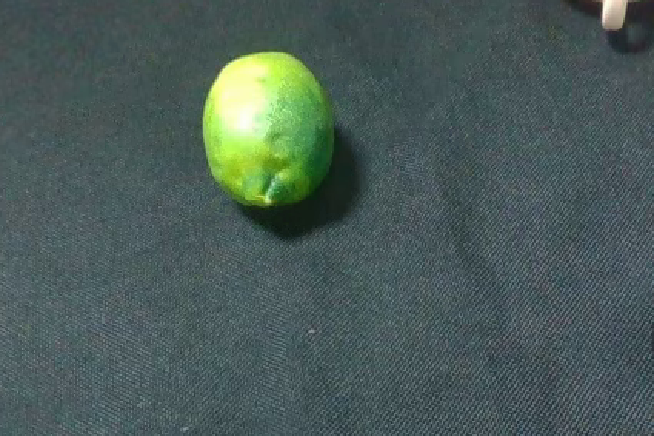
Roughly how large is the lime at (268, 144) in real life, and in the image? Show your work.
True span: about 7.5 cm
Opposite edges: (268, 53), (268, 205)
Span in the image = 205 - 53 = 152 px
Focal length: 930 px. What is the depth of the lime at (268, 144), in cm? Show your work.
Distance from the camera = focal length * true span / span in the image = 930 * 7.5 / 152 = 45.9 cm
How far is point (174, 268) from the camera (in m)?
0.456
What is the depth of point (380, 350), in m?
0.421
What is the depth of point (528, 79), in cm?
50.5
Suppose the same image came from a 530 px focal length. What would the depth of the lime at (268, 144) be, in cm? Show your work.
Distance from the camera = focal length * true span / span in the image = 530 * 7.5 / 152 = 26.2 cm
